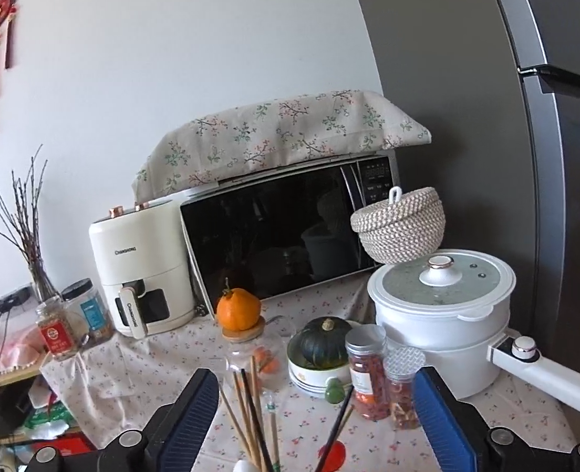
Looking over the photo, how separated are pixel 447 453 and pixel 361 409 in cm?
42.1

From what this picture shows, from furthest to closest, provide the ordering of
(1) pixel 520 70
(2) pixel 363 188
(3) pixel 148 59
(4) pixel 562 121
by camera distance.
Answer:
(3) pixel 148 59 > (2) pixel 363 188 > (1) pixel 520 70 > (4) pixel 562 121

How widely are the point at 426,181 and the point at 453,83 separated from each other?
1.014 feet

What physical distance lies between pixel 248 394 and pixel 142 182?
1.385ft

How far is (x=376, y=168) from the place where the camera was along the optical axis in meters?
0.661

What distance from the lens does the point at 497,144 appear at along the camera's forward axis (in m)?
0.543

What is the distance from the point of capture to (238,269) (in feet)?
2.152

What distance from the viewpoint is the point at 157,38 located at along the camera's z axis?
31.62 inches

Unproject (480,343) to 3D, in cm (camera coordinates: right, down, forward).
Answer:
(25.9, 13.9, 36.8)

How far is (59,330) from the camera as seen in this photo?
638 millimetres

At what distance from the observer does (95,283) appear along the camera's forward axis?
724mm

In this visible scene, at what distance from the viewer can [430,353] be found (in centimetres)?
38.8

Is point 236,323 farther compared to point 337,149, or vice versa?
point 337,149

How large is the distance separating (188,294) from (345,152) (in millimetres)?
479

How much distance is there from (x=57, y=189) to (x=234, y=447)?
0.904m

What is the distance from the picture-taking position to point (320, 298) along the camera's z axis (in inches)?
29.14

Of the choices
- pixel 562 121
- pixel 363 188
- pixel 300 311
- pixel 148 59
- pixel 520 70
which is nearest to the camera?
pixel 562 121

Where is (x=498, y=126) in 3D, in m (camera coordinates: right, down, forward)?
(0.404, -0.238, 0.526)

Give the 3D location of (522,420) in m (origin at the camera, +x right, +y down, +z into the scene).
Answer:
(0.338, 0.255, 0.321)

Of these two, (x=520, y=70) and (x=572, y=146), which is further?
(x=520, y=70)

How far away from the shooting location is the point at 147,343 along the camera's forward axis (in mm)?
683

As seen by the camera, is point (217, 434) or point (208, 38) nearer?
point (217, 434)

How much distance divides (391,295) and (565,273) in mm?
361
